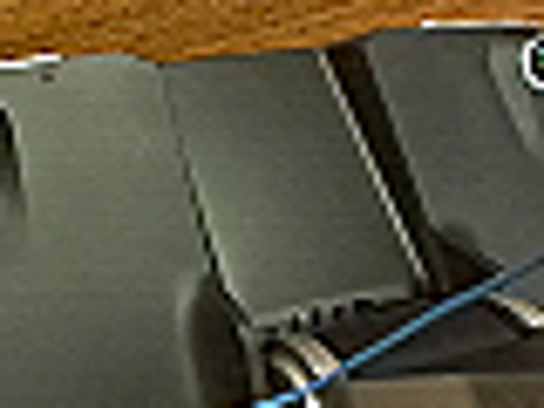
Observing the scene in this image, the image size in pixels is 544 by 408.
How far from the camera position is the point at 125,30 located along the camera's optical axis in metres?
0.590

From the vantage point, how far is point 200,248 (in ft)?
1.464

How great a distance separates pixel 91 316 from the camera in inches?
15.94

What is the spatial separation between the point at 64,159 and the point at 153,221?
7.9cm

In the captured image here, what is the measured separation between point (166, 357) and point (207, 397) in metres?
0.038

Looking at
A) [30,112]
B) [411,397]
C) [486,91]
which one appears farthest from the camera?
[486,91]

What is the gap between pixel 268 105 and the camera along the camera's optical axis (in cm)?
56.9

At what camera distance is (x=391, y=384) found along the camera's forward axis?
1.086 feet

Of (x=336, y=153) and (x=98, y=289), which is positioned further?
(x=336, y=153)

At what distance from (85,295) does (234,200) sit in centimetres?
15.6

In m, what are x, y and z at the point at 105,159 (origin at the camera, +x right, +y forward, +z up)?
(-0.123, 0.445, 0.033)

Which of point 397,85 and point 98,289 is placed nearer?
point 98,289

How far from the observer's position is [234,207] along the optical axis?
50.7cm

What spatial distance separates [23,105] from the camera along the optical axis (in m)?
0.435

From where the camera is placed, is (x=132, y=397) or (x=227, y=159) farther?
(x=227, y=159)

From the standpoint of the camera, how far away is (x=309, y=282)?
501 millimetres

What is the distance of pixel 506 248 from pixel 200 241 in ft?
0.886

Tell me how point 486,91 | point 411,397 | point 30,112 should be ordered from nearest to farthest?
1. point 411,397
2. point 30,112
3. point 486,91

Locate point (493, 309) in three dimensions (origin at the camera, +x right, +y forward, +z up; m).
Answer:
(0.142, 0.439, -0.070)

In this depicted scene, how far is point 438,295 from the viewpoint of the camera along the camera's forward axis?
1.728ft

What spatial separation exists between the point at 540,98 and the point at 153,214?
394 millimetres

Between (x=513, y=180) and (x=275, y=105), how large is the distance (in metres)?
0.217

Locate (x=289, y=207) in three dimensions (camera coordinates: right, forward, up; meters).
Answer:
(0.012, 0.526, -0.003)
